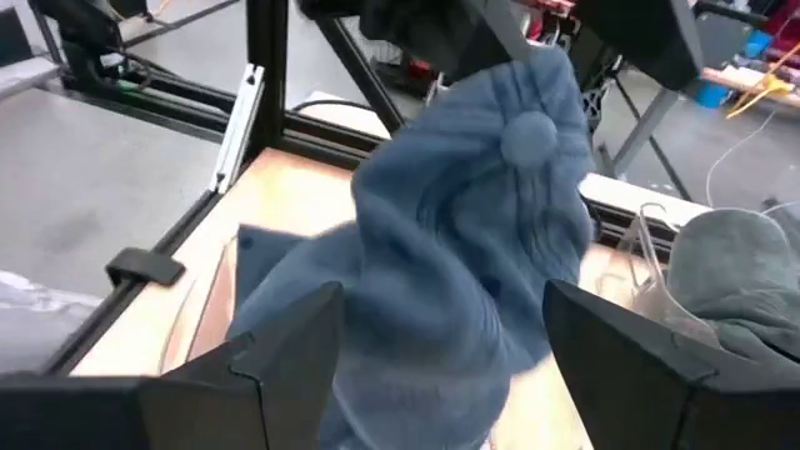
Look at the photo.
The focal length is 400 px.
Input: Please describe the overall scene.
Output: A crumpled blue fabric item with a round button-like piece is in the foreground, near dark gripper parts. Behind it is a light tabletop bordered by a black frame, with a transparent item and a grey fabric item on the right. Beyond the table is a grey floor with assorted equipment and cables in the background.
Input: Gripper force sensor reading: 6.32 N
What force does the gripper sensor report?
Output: The gripper sensor reports a force of 6.32 N.
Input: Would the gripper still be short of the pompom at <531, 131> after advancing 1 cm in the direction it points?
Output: yes
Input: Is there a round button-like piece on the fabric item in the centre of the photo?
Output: Yes, there is.
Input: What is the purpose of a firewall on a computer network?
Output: A firewall monitors network traffic and blocks connections that its rules do not permit.
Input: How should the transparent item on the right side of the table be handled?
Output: Gently, without squeezing it hard.
